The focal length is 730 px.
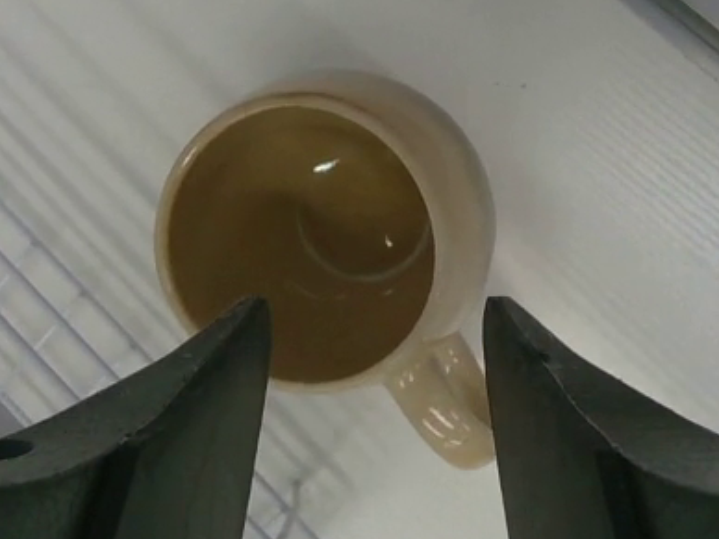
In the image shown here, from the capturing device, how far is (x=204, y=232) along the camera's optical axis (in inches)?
9.03

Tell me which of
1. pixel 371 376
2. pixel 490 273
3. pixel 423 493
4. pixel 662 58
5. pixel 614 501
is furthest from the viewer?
pixel 423 493

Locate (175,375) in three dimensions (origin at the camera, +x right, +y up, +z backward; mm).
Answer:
(-25, -14, -101)

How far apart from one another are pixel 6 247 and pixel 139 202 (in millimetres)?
72

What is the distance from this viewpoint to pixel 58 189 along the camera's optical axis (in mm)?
319

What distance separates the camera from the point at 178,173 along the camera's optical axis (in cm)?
20.8

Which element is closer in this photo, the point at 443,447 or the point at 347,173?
the point at 443,447

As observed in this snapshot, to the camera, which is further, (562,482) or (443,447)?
(443,447)

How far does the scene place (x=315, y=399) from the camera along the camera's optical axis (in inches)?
12.00

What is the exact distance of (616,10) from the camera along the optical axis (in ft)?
0.816

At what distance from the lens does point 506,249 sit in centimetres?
27.3

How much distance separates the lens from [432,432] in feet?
0.724

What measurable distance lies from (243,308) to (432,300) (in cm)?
7.3

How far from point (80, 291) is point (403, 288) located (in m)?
0.145

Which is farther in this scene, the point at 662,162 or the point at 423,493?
the point at 423,493

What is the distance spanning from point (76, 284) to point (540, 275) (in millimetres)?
198

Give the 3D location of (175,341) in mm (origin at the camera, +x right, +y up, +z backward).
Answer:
(-78, -30, -318)

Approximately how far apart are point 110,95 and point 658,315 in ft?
0.777

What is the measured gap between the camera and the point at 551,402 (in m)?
0.091

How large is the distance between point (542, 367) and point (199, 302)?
0.455 feet

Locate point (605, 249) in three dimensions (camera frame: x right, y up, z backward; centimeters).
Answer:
(9.1, 0.8, -26.4)

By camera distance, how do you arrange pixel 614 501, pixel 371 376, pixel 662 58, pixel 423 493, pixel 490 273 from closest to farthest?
1. pixel 614 501
2. pixel 371 376
3. pixel 662 58
4. pixel 490 273
5. pixel 423 493

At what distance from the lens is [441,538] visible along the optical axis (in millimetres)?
302
